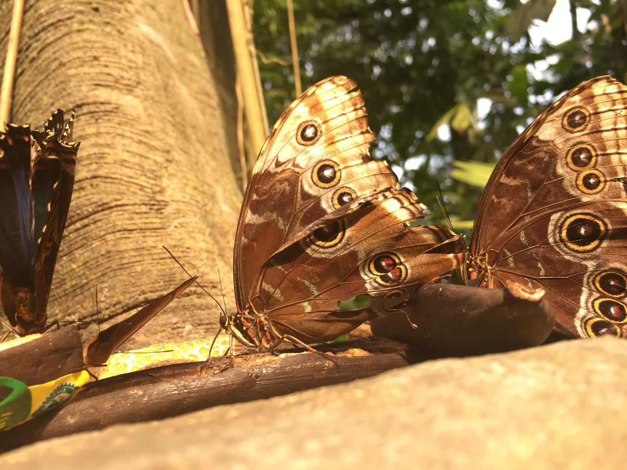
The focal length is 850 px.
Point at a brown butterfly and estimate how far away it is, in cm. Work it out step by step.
Pixel: (328, 228)
Edges: (311, 341), (349, 80)
Size in the image = √((349 − 311)² + (341 − 80)²) = 264 px
Actual size ≈ 7.0 cm
Depth = focal length × actual size / size in the image = 850 × 7.0 / 264 = 22.5 cm
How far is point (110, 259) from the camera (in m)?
0.26
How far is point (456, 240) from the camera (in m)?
0.22
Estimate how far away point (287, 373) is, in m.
0.20
